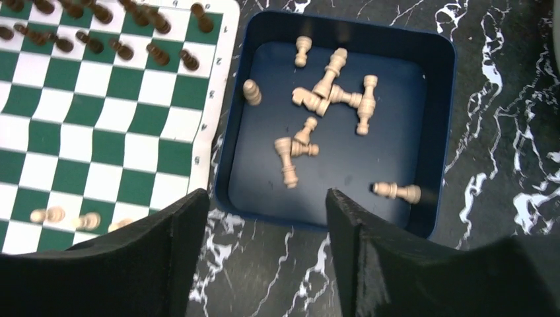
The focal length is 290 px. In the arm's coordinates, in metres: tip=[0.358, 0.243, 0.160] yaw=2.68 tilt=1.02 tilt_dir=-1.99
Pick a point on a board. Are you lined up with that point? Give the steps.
Board: pixel (109, 119)
Spot straight below the gripper: (281, 199)
Error right in the picture ≈ -0.184 m
Error up in the picture ≈ 0.086 m
Picture right, in the arm's axes = (cos(yaw), sin(yaw)) = (cos(2.68), sin(2.68)) = (-0.895, 0.445)
Picture up, in the arm's axes = (-sin(yaw), cos(yaw)) = (-0.445, -0.895)
Move = error right * picture right + error up * picture up = -0.184 * (-0.895, 0.445) + 0.086 * (-0.445, -0.895) = (0.126, -0.159) m
Target = tip + move = (0.358, 0.243) + (0.126, -0.159) = (0.484, 0.084) m
Distance to move = sqrt(0.126^2 + (-0.159)^2) = 0.203 m
Lined up (within 0.02 m)? 0.203 >= 0.02, so no
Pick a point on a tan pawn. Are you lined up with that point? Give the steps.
Tan pawn: pixel (385, 189)
Spot straight below the gripper: (281, 199)
Error right in the picture ≈ 0.099 m
Error up in the picture ≈ 0.007 m
Picture right, in the arm's axes = (cos(yaw), sin(yaw)) = (cos(2.68), sin(2.68)) = (-0.895, 0.445)
Picture up, in the arm's axes = (-sin(yaw), cos(yaw)) = (-0.445, -0.895)
Move = error right * picture right + error up * picture up = 0.099 * (-0.895, 0.445) + 0.007 * (-0.445, -0.895) = (-0.092, 0.038) m
Target = tip + move = (0.358, 0.243) + (-0.092, 0.038) = (0.266, 0.281) m
Distance to move = sqrt((-0.092)^2 + 0.038^2) = 0.100 m
Lined up (within 0.02 m)? 0.100 >= 0.02, so no
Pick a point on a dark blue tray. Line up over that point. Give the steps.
Dark blue tray: pixel (409, 56)
Spot straight below the gripper: (281, 199)
Error right in the picture ≈ 0.130 m
Error up in the picture ≈ 0.140 m
Picture right, in the arm's axes = (cos(yaw), sin(yaw)) = (cos(2.68), sin(2.68)) = (-0.895, 0.445)
Picture up, in the arm's axes = (-sin(yaw), cos(yaw)) = (-0.445, -0.895)
Move = error right * picture right + error up * picture up = 0.130 * (-0.895, 0.445) + 0.140 * (-0.445, -0.895) = (-0.179, -0.067) m
Target = tip + move = (0.358, 0.243) + (-0.179, -0.067) = (0.179, 0.176) m
Distance to move = sqrt((-0.179)^2 + (-0.067)^2) = 0.191 m
Lined up already (within 0.02 m)? 0.191 >= 0.02, so no
